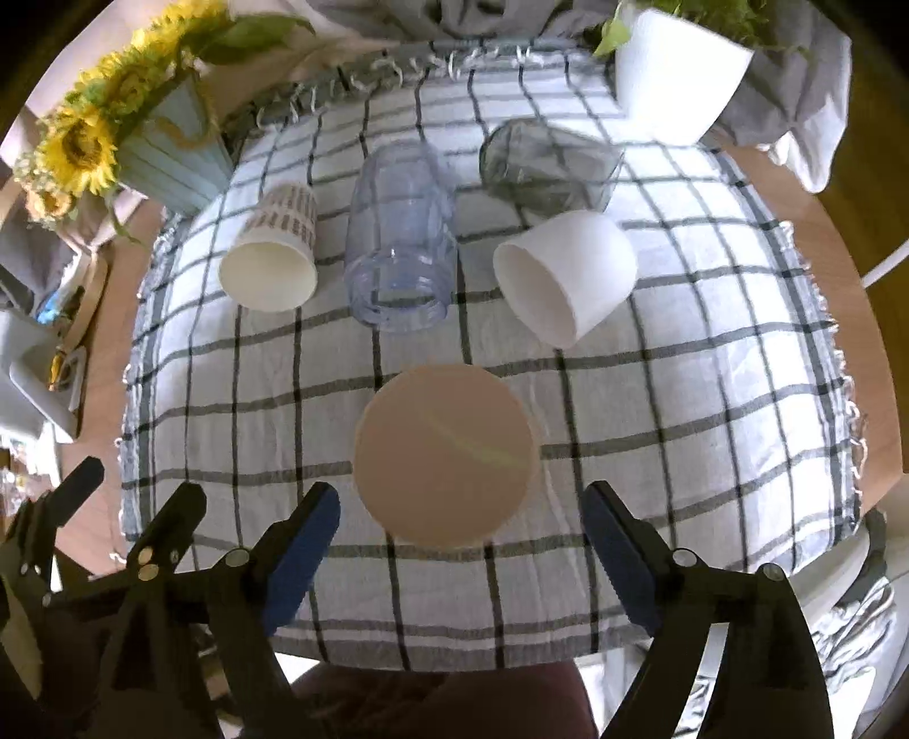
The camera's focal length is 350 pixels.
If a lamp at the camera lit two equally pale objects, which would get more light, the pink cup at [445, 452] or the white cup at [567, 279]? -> the pink cup
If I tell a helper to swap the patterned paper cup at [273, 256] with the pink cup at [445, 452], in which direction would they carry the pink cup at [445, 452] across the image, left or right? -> left
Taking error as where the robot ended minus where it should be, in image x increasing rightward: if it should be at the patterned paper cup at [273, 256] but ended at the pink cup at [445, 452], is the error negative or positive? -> positive
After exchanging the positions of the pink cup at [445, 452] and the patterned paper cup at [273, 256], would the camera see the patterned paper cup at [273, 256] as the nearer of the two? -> yes
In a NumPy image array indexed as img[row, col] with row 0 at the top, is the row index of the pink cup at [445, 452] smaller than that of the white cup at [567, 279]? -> no
